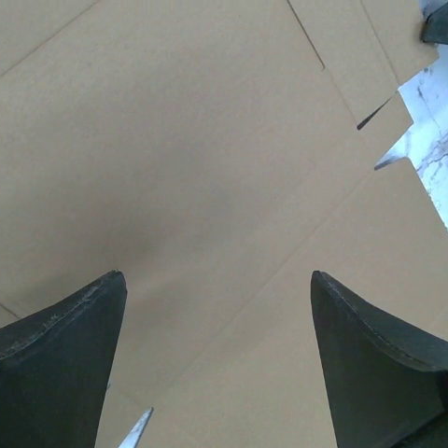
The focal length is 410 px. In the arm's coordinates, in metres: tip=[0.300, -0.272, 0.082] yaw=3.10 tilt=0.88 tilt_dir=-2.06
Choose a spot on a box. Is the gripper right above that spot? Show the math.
Box: at (82, 137)
Where the gripper would land: (159, 253)
Error right in the image ~ -0.036 m
Error up in the image ~ 0.057 m
Image right, in the arm's axes = (cos(yaw), sin(yaw)) = (cos(3.10), sin(3.10)) = (-0.999, 0.042)
Image up, in the arm's axes = (-sin(yaw), cos(yaw)) = (-0.042, -0.999)
Move = error right * image right + error up * image up = -0.036 * (-0.999, 0.042) + 0.057 * (-0.042, -0.999) = (0.034, -0.058) m
New position = tip + move = (0.300, -0.272) + (0.034, -0.058) = (0.334, -0.330) m
Length of the move = sqrt(0.034**2 + (-0.058)**2) = 0.067 m
Lined up (within 0.02 m)? 0.067 >= 0.02, so no
